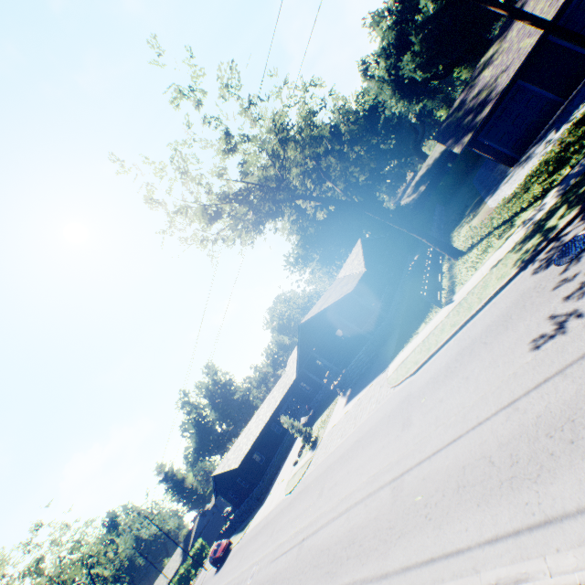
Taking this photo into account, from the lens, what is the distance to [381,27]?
5409 cm

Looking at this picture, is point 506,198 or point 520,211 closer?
point 520,211

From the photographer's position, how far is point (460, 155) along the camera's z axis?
38.8m

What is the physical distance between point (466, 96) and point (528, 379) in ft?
76.9

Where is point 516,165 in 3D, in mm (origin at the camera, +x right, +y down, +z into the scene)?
(14481, -8169, 18875)

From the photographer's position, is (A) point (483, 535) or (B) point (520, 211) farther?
(B) point (520, 211)

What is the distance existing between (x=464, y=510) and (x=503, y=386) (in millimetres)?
3095

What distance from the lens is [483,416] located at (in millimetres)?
7488

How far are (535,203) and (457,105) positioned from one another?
583 inches

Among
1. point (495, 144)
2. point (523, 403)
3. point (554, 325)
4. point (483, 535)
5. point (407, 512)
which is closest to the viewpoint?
point (483, 535)

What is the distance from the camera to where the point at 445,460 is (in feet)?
25.8

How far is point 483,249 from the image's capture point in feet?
49.2

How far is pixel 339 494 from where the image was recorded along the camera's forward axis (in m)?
13.2

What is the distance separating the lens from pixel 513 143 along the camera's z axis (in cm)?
1911

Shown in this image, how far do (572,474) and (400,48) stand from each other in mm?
63007

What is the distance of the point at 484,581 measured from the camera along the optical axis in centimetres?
500

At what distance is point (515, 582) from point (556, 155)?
54.3 ft

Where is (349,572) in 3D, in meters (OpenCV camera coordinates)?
(1.72, 8.44, 8.81)

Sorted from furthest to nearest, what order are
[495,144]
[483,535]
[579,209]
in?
[495,144] → [579,209] → [483,535]

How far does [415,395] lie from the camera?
12.2 metres

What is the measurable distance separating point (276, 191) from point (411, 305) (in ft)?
44.3

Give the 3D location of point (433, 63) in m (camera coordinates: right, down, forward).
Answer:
(21.35, -34.61, 44.22)

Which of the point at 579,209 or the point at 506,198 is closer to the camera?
the point at 579,209
